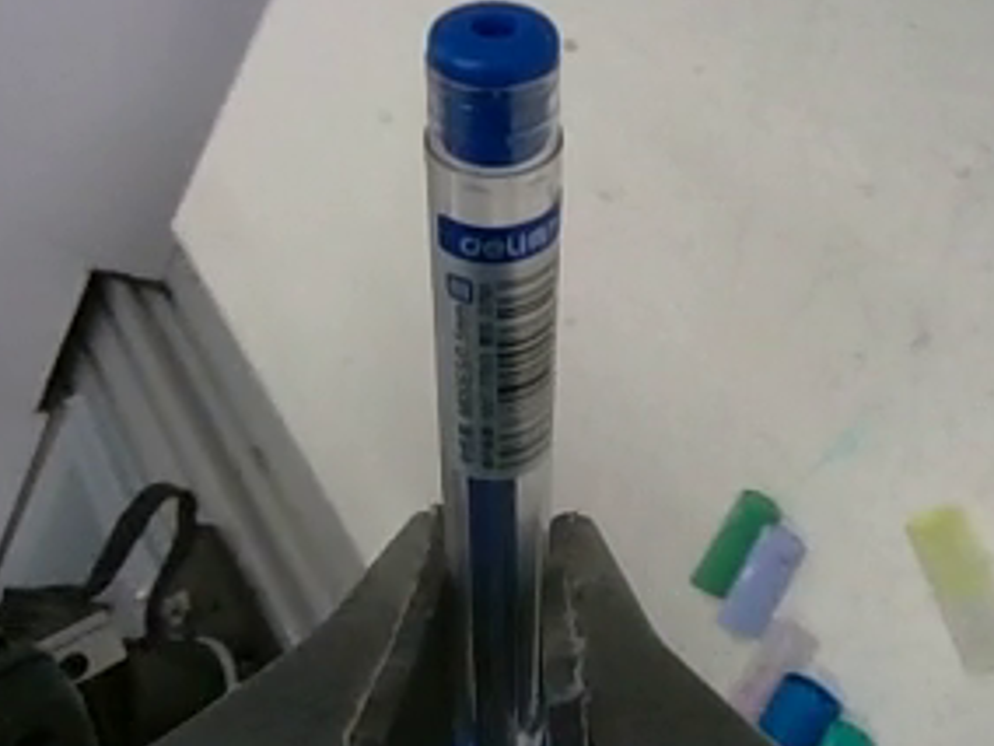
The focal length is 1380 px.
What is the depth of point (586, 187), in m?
0.474
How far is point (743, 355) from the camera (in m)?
0.403
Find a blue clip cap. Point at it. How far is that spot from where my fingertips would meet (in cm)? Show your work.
Where the fingertips would meet: pixel (506, 544), depth ~ 14.9 cm
Blue clip cap: pixel (488, 54), depth ~ 9.6 cm
Forward = object depth - fingertip depth = 9.6 - 14.9 = -5.3 cm
Right of the fingertips ~ 0.1 cm
Down from the fingertips ~ -4.0 cm
Distance = sqrt(forward**2 + right**2 + down**2) = sqrt((-5.3)**2 + 0.1**2 + (-4.0)**2) = 6.6 cm
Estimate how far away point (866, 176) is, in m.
0.381
